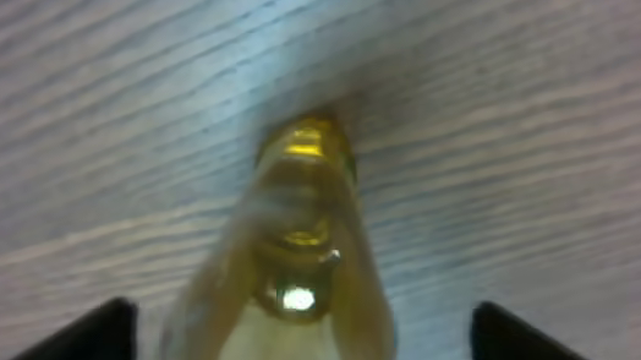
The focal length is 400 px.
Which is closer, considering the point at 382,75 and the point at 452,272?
the point at 382,75

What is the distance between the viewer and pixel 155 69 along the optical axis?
0.17 meters

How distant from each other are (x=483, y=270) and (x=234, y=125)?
14.3 cm

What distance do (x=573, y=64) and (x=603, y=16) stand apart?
0.02 m

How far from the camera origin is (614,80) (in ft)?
0.57

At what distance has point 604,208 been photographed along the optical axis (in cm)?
19.2

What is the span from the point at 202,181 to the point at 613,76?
19.0 centimetres

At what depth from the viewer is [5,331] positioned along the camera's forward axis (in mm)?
216

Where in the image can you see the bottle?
[296, 261]

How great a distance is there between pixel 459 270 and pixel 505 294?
0.03 metres

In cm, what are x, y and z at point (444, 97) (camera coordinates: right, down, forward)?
(5.5, -3.6, 17.5)

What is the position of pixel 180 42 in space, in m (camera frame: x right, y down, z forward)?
(-0.060, -0.059, 0.167)

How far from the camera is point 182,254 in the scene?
0.657ft

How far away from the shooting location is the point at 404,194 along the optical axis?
0.19 metres

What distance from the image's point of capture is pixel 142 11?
0.16m

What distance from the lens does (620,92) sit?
0.17m

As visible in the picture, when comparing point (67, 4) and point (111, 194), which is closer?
point (67, 4)
